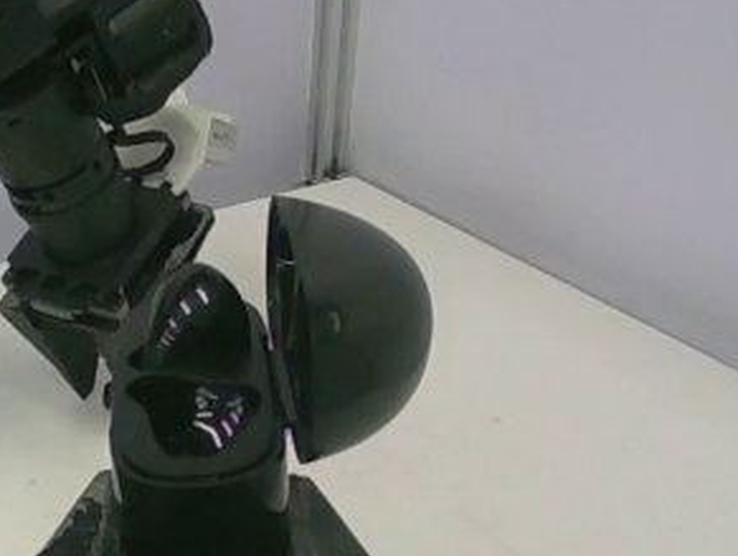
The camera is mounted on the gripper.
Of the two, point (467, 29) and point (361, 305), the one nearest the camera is point (361, 305).
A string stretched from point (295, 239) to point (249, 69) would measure 82.5 centimeters.
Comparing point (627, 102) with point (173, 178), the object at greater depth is point (627, 102).
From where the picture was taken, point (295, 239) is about 11.6 centimeters away.
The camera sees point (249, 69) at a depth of 91.4 centimeters.
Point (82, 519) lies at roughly 11.8 centimeters from the camera.
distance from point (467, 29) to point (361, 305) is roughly 75.3 centimeters
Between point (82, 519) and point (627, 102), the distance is 66.8 centimeters.
